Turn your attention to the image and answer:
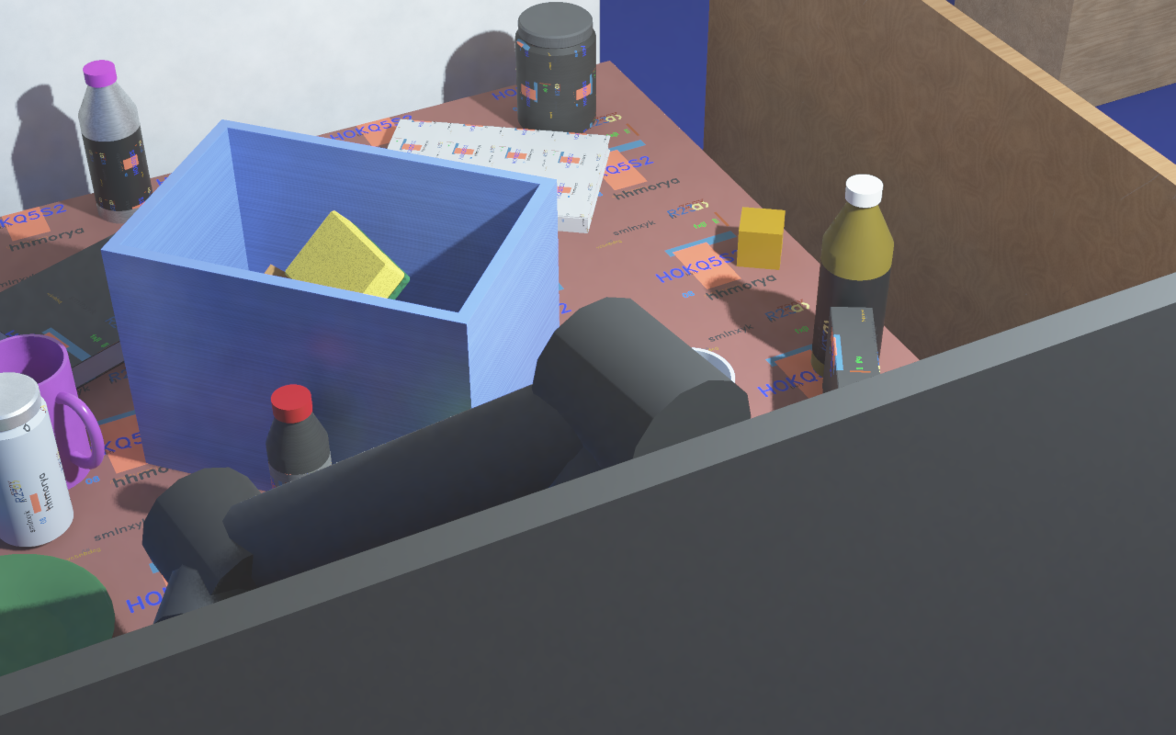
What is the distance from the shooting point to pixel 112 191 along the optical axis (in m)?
1.77

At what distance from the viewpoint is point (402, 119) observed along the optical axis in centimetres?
190.8

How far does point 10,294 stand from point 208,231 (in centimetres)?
25.8

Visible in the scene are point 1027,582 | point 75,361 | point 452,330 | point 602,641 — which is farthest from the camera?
point 75,361

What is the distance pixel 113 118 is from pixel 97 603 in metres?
0.55

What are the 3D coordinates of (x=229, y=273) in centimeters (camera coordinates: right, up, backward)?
(-26.9, 7.1, -135.3)

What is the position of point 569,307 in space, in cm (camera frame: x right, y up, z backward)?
(-1.8, 5.6, -168.3)

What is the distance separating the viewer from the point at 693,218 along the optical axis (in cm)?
179.6

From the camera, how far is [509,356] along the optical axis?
4.666 feet

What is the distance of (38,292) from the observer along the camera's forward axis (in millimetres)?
1661

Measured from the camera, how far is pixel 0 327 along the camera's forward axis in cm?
162.0

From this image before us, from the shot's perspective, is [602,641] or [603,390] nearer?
[602,641]

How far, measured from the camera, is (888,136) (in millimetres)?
1811

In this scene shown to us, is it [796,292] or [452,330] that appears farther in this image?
[796,292]

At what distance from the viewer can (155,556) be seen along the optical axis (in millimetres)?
1224

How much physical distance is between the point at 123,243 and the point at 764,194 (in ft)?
2.96

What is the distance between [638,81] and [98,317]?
1844 millimetres
